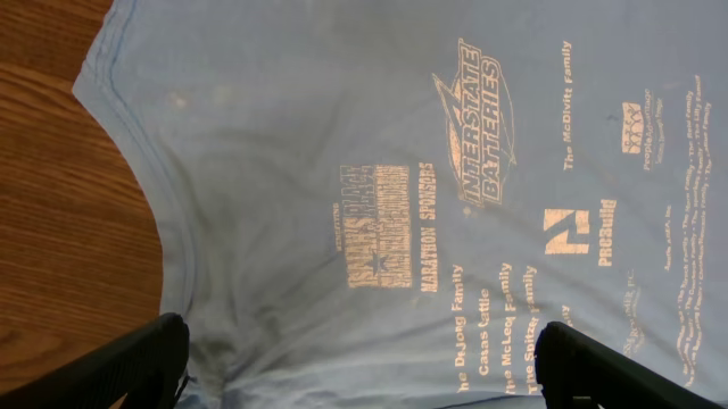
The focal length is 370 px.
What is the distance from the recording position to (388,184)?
26.6 cm

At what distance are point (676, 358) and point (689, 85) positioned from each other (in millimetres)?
233

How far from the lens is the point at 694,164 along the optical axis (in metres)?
0.310

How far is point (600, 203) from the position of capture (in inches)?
11.66

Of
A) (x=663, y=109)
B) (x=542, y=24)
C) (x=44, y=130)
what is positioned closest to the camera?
(x=44, y=130)

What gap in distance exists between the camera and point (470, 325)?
28.3 centimetres

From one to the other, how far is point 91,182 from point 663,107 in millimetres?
429

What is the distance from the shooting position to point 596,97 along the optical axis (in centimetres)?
28.9

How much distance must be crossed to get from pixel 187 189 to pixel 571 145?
285 millimetres

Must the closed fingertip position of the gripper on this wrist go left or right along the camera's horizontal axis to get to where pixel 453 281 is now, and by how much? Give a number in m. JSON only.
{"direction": "right", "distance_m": 0.066}

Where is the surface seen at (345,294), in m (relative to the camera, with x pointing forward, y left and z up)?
(0.265, 0.015, -0.064)

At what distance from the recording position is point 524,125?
11.02 inches

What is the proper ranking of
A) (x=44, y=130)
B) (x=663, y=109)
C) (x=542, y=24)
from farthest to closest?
1. (x=663, y=109)
2. (x=542, y=24)
3. (x=44, y=130)

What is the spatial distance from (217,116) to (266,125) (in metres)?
0.031

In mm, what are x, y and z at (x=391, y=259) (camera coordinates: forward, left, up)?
(270, -19, -39)

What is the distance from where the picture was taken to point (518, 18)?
273 mm

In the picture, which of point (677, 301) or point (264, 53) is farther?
point (677, 301)

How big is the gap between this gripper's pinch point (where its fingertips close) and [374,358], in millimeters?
193

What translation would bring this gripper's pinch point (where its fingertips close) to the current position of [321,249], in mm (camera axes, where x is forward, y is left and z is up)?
(165, 31, 3)

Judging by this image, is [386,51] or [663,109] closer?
[386,51]

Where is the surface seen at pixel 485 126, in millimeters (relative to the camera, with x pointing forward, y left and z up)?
(275, -88, 59)

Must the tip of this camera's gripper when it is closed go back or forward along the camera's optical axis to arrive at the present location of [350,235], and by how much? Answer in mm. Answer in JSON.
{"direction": "forward", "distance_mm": 168}

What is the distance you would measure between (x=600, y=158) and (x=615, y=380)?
0.904 feet

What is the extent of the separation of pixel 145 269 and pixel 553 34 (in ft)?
1.108

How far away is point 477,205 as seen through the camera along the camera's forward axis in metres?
0.278

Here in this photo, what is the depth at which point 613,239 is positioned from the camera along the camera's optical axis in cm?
30.1
